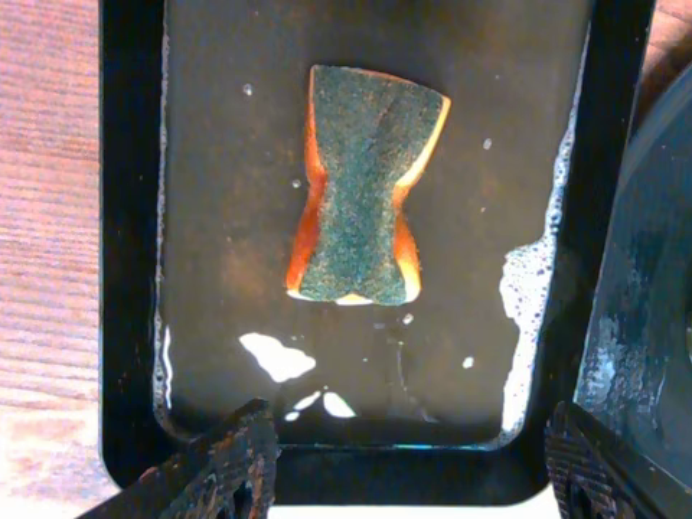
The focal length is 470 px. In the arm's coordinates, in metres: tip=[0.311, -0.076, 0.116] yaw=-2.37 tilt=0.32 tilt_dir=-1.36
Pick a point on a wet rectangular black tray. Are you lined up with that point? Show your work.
Wet rectangular black tray: at (329, 476)
Going straight down, the gripper lands at: (367, 301)
Gap right in the picture ≈ -0.017 m
Gap up in the picture ≈ -0.082 m
Picture right, in the arm's axes = (cos(yaw), sin(yaw)) = (cos(-2.37), sin(-2.37)) = (-0.717, -0.697)
Picture up, in the arm's axes = (-sin(yaw), cos(yaw)) = (0.697, -0.717)
Move = gap right × picture right + gap up × picture up = -0.017 × (-0.717, -0.697) + (-0.082) × (0.697, -0.717) = (-0.045, 0.071) m
New position = tip + move = (0.311, -0.076) + (-0.045, 0.071) = (0.266, -0.005) m
Distance to move = √((-0.045)² + 0.071²) = 0.084 m
Lined up (within 0.02 m)? 0.084 ≥ 0.02, so no
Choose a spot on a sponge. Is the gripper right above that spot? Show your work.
Sponge: at (376, 116)
Going straight down, the gripper lands at: (367, 301)
Gap right in the picture ≈ 0.004 m
Gap up in the picture ≈ 0.071 m
Picture right, in the arm's axes = (cos(yaw), sin(yaw)) = (cos(-2.37), sin(-2.37)) = (-0.717, -0.697)
Picture up, in the arm's axes = (-sin(yaw), cos(yaw)) = (0.697, -0.717)
Move = gap right × picture right + gap up × picture up = 0.004 × (-0.717, -0.697) + 0.071 × (0.697, -0.717) = (0.047, -0.054) m
New position = tip + move = (0.311, -0.076) + (0.047, -0.054) = (0.358, -0.130) m
Distance to move = √(0.047² + (-0.054)²) = 0.072 m
Lined up (within 0.02 m)? 0.072 ≥ 0.02, so no
